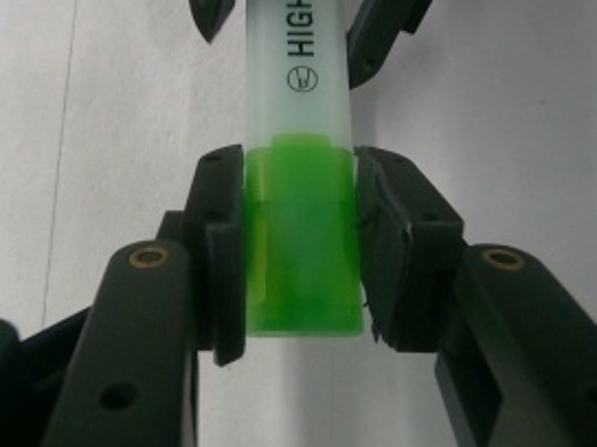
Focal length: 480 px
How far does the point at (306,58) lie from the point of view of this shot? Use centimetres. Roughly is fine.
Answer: 9 centimetres
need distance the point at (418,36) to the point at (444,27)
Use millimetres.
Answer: 9 millimetres
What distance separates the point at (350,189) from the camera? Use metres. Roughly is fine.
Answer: 0.10 metres
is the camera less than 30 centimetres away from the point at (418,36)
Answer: Yep
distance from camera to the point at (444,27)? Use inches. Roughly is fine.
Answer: 6 inches
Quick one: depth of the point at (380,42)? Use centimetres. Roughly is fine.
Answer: 12 centimetres
